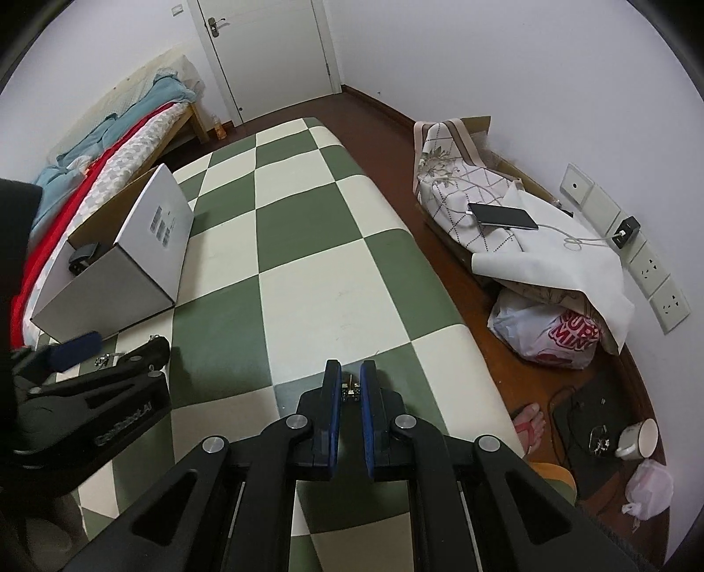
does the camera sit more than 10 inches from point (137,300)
no
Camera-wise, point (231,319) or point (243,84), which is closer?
point (231,319)
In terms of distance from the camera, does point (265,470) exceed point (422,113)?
no
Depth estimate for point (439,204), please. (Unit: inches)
21.5
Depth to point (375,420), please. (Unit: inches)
2.9
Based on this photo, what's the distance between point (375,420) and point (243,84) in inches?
91.2
